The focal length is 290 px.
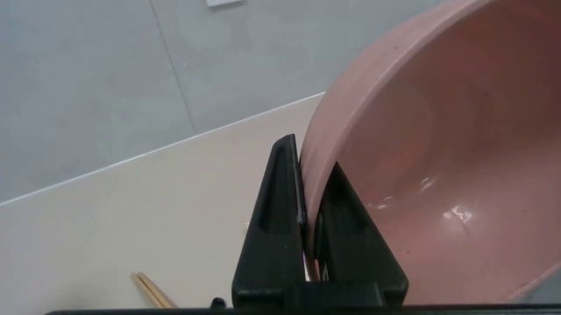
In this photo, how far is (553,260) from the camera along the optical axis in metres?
0.13

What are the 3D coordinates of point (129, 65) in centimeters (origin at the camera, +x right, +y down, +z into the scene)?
(-27.6, -18.0, 53.4)

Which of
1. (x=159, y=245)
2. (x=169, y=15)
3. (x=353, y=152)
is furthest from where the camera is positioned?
(x=169, y=15)

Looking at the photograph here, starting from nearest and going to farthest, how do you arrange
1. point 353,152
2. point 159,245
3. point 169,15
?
point 353,152 < point 159,245 < point 169,15

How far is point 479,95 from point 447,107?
1.4 cm

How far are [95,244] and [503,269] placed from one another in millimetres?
468

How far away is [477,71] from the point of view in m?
0.12

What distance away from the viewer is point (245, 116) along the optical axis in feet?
2.29

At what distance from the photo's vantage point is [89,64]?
1.660ft

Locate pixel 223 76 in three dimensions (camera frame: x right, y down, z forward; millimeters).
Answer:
(-119, -186, 628)

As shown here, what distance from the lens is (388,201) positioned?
0.513ft

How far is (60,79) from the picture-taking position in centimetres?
49.7

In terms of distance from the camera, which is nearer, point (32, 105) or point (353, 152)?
point (353, 152)

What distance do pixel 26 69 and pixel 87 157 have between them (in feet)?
0.58

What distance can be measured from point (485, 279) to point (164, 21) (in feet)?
1.93

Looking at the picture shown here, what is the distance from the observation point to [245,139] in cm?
60.9

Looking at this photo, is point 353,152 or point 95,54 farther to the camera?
point 95,54

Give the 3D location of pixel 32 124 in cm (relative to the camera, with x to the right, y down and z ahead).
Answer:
(-43.3, -6.6, 50.8)

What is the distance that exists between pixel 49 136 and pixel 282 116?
464mm

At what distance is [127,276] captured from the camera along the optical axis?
0.37 m

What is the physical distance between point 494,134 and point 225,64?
56.1 centimetres

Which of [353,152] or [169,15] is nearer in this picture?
[353,152]

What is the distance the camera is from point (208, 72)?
0.61m
